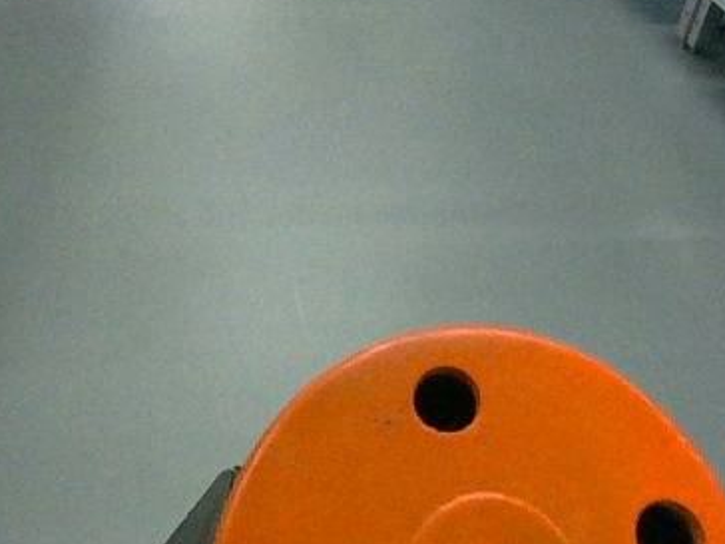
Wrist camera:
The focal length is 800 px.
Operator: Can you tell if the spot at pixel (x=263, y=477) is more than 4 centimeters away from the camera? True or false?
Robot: true
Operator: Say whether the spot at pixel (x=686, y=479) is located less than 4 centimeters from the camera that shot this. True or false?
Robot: false
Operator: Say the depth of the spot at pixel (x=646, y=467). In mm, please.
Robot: 66
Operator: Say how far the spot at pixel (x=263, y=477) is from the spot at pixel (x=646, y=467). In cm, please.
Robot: 3.2
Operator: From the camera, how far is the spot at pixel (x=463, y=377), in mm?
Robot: 68
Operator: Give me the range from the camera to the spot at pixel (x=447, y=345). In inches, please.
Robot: 2.7
